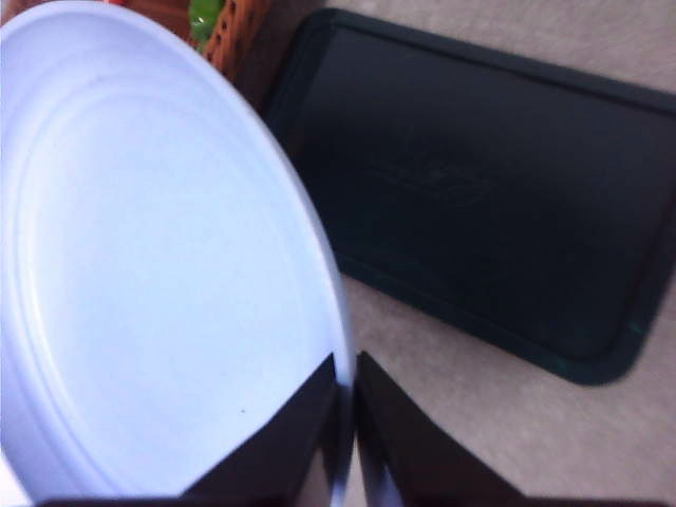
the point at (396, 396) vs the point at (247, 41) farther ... The point at (247, 41)
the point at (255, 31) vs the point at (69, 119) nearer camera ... The point at (69, 119)
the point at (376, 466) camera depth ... 0.086 m
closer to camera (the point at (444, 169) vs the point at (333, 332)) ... The point at (333, 332)
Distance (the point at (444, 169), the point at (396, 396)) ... 0.216 m
